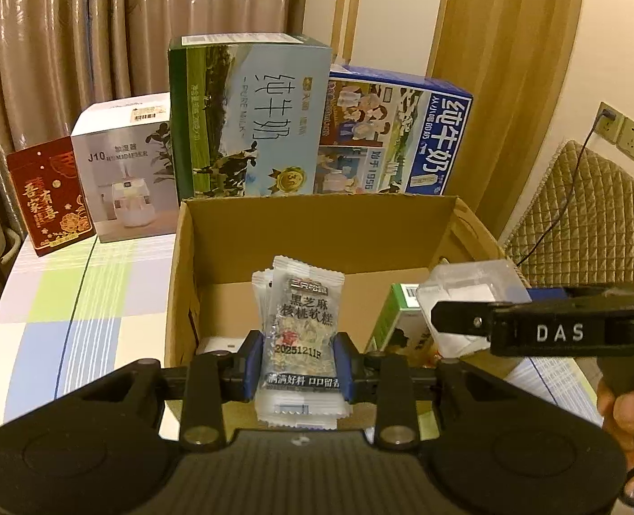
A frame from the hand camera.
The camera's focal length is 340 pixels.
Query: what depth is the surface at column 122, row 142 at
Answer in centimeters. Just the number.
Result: 34.4
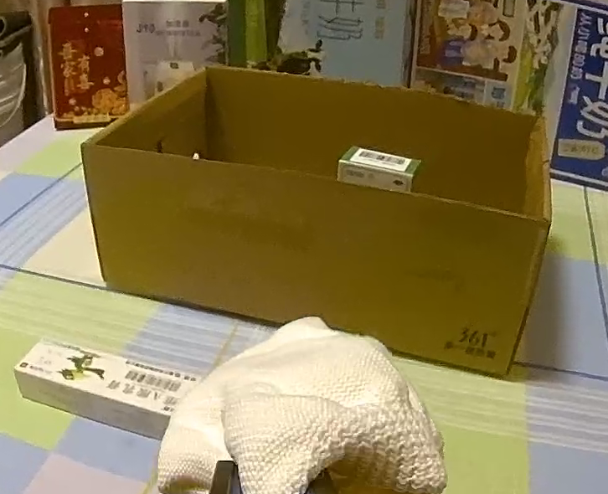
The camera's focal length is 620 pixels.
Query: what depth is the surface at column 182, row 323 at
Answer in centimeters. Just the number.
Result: 47.1
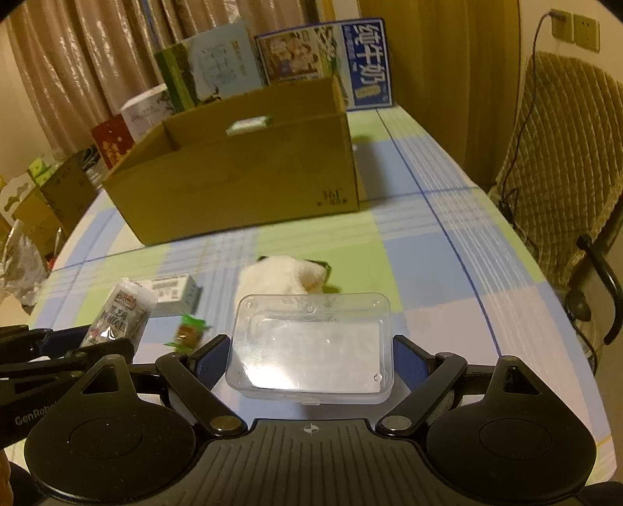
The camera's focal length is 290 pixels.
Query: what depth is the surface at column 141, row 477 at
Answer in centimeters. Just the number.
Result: 3.5
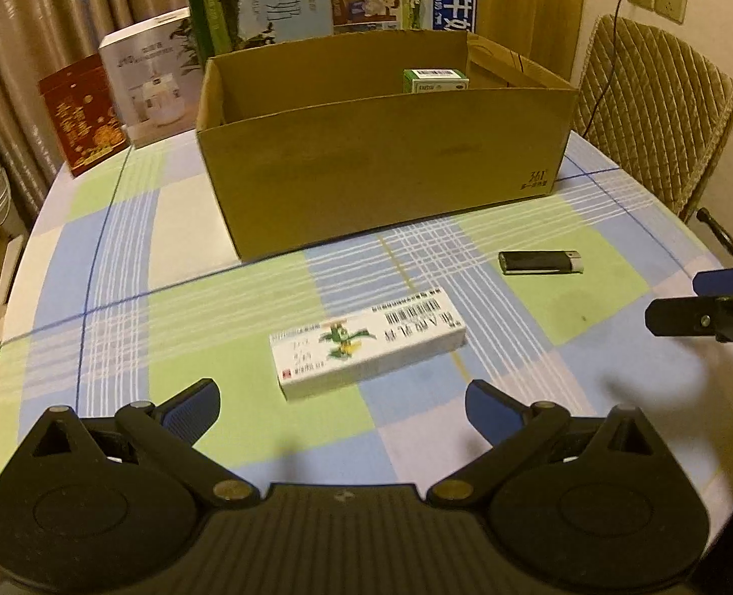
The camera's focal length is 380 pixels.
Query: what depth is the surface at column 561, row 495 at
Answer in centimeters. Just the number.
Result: 5.4
